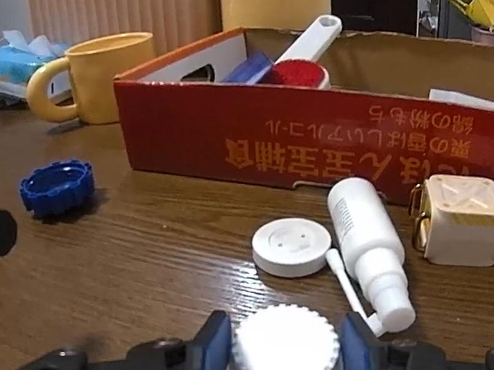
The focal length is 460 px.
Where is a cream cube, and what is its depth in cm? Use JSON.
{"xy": [467, 226], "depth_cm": 21.2}
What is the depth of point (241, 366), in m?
0.127
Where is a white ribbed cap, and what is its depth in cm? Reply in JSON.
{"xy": [285, 359], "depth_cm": 12.9}
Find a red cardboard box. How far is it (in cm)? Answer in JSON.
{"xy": [365, 146], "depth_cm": 26.1}
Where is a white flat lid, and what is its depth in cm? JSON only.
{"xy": [291, 247], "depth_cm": 22.9}
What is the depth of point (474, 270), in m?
0.221
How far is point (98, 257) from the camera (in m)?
0.242
